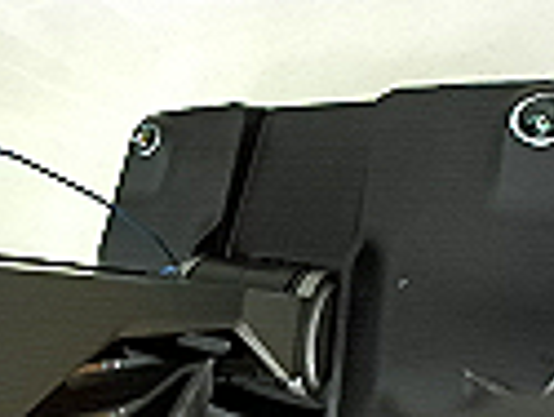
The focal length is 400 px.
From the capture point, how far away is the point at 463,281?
0.402 meters

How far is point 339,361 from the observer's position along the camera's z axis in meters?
0.391

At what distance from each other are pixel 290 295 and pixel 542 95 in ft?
1.071

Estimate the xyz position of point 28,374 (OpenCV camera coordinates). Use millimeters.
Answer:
(-97, 65, 158)

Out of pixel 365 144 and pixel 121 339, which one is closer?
pixel 121 339

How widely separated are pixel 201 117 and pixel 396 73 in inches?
15.99

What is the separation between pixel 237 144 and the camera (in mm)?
577

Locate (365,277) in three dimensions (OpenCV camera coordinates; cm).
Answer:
(9.5, 7.4, 43.1)

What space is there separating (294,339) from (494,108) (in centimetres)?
32.1

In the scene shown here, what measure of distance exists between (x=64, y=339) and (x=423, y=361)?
1.098 feet

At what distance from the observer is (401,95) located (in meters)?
0.476

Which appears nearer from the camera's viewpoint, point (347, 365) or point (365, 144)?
point (347, 365)

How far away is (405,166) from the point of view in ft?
1.478

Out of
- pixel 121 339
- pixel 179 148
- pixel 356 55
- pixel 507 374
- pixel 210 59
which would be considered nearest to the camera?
pixel 121 339

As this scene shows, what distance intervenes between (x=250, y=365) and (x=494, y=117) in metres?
0.356

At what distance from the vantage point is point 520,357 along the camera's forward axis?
0.366m

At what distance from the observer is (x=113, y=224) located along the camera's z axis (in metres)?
0.645

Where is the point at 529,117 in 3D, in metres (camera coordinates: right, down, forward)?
(0.258, -0.093, 0.409)

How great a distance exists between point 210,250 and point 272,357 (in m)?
0.232

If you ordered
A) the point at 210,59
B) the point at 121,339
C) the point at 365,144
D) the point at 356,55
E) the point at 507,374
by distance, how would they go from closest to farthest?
the point at 121,339 → the point at 507,374 → the point at 365,144 → the point at 356,55 → the point at 210,59

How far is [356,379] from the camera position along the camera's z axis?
0.404 meters

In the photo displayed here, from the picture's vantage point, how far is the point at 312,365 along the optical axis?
369mm
